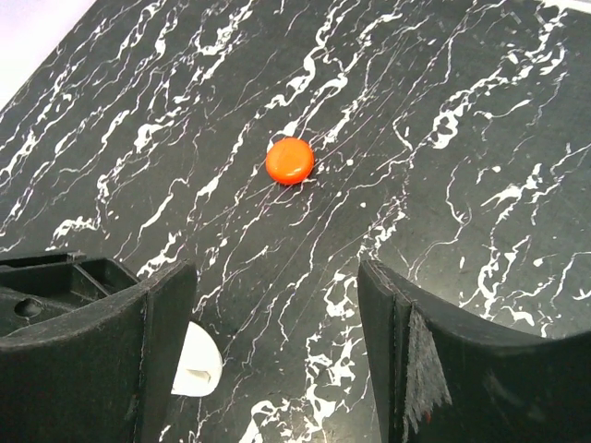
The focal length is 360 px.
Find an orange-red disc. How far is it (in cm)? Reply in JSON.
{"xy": [290, 157], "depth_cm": 36.5}
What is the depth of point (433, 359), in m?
0.075
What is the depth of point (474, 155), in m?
0.342
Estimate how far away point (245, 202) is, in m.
0.385
